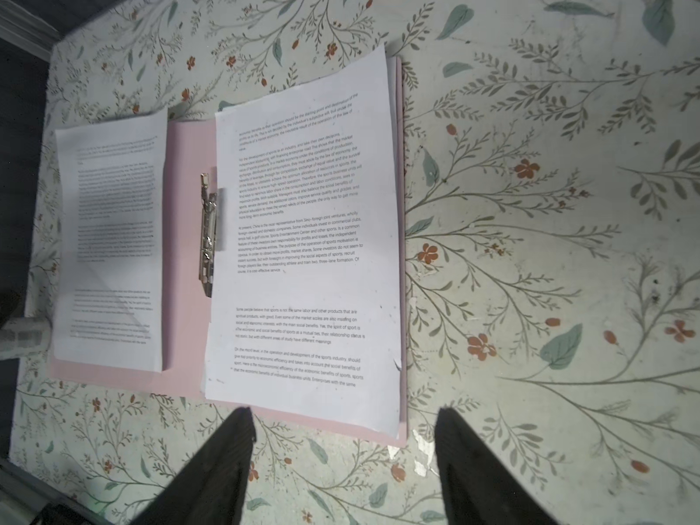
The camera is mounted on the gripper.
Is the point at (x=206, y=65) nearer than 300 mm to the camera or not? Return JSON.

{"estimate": false}

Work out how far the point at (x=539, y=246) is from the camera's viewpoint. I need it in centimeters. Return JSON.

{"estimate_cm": 20.8}

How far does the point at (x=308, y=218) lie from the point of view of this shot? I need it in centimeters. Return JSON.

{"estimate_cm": 28.3}

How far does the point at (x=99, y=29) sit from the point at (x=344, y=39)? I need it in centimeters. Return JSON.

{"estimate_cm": 47.4}

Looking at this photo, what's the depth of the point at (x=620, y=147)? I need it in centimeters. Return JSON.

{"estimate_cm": 19.3}

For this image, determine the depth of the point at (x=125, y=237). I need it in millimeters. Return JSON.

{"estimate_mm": 391}

